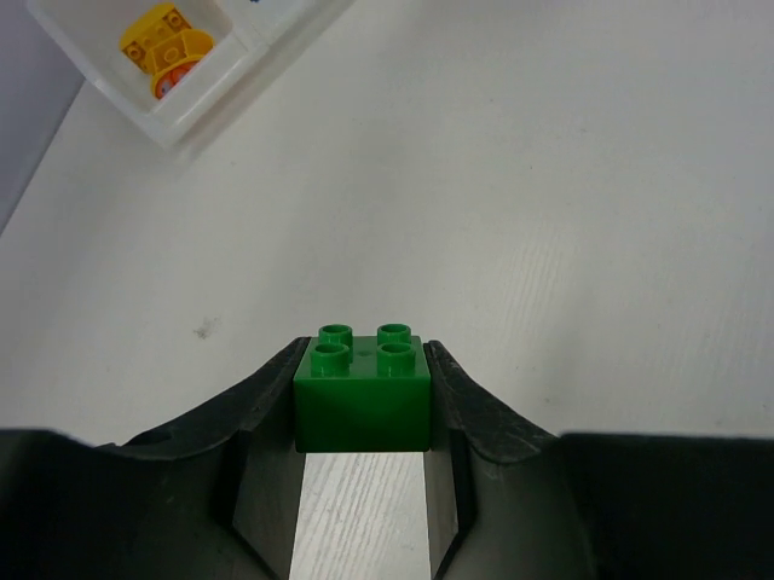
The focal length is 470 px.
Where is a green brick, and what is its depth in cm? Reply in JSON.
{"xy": [360, 386], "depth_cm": 10.4}
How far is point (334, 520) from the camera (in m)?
0.291
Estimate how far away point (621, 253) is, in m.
0.289
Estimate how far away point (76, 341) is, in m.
0.381
